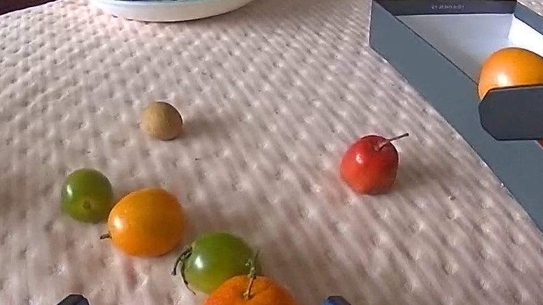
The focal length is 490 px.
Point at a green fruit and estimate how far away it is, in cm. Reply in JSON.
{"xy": [86, 194], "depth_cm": 22.9}
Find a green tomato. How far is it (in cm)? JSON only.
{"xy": [218, 262], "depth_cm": 19.2}
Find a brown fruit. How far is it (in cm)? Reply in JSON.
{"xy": [161, 121], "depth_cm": 28.0}
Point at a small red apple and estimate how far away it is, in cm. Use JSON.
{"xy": [368, 165], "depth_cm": 23.4}
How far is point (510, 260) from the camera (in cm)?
20.6
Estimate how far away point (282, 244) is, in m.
0.225
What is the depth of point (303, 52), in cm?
37.2
